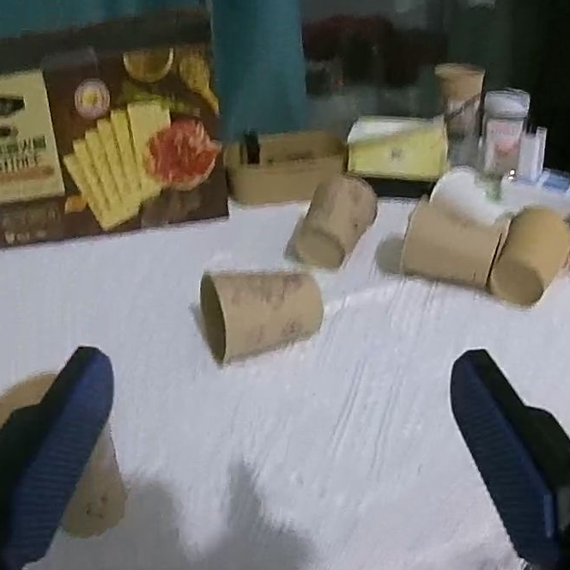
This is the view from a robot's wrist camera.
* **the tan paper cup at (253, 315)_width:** 2.4 inches.
